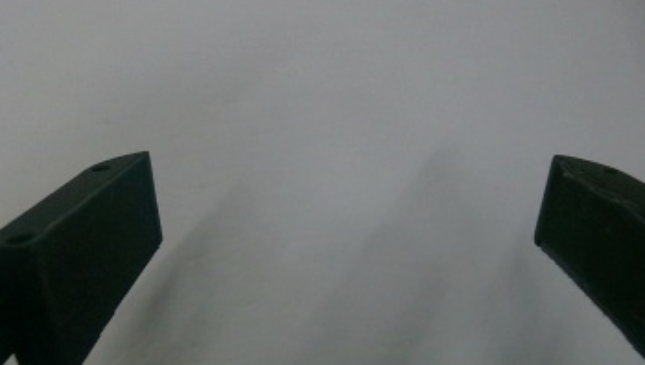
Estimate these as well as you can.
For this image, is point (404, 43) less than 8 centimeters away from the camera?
no
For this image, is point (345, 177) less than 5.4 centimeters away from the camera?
no
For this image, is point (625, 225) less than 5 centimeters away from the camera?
no
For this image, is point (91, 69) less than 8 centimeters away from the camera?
no
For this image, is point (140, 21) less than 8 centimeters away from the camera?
no
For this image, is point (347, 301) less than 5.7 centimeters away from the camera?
no
